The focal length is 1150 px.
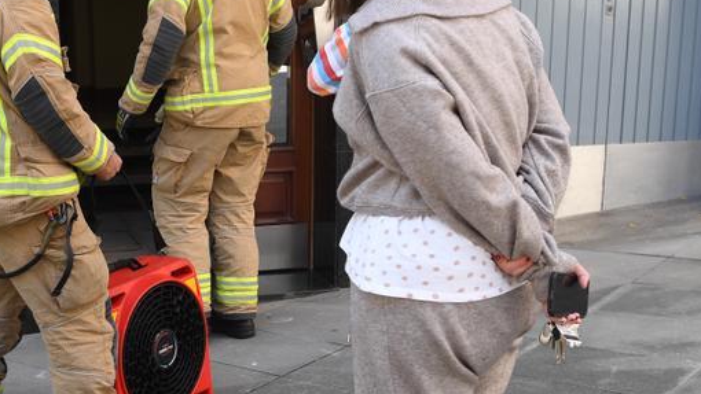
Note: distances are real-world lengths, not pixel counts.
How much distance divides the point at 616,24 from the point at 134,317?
5091mm

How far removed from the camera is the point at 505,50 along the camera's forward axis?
261 cm

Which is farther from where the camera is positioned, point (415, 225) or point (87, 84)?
point (87, 84)

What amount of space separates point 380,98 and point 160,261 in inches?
86.4

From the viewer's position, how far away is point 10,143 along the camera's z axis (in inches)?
144

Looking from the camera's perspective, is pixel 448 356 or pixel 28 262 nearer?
pixel 448 356

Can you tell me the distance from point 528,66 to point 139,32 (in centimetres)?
913

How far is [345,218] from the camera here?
22.3ft

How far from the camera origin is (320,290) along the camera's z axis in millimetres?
6787

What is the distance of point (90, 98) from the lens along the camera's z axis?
36.1 ft

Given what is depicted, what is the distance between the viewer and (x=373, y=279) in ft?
8.51

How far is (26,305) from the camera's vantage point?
396 cm

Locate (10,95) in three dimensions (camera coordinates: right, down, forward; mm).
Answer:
(-1088, -332, 3626)

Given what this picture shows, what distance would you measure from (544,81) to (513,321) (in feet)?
1.81

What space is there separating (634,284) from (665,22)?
8.61 feet

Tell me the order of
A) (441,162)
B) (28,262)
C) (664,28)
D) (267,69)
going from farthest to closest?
(664,28), (267,69), (28,262), (441,162)

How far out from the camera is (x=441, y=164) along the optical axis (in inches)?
96.1

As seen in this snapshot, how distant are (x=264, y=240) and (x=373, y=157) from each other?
4.32 meters

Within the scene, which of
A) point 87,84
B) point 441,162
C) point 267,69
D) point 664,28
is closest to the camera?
point 441,162

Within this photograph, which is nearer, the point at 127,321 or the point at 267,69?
the point at 127,321

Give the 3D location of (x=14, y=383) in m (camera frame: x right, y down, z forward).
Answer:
(-1.50, 0.84, 5.00)

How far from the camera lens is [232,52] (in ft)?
17.5

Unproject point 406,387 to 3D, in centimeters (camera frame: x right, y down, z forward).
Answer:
(12, 42, 258)
